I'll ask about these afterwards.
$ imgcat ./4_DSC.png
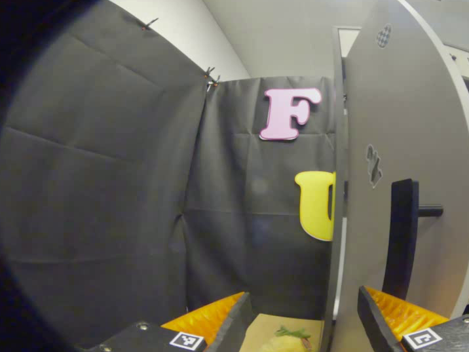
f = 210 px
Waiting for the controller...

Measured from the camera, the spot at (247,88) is one hundred twenty-five centimetres away.
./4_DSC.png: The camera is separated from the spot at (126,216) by seventy-six centimetres.
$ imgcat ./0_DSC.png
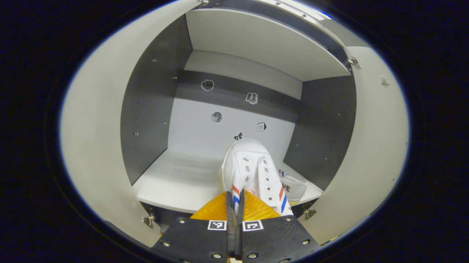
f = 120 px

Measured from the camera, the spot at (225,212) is seven centimetres away.
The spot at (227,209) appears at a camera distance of eight centimetres.
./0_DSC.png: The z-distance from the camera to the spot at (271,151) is forty centimetres.
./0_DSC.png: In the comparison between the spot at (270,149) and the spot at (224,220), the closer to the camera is the spot at (224,220).
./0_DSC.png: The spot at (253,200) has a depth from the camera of nine centimetres.
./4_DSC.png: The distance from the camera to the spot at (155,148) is ninety-four centimetres.
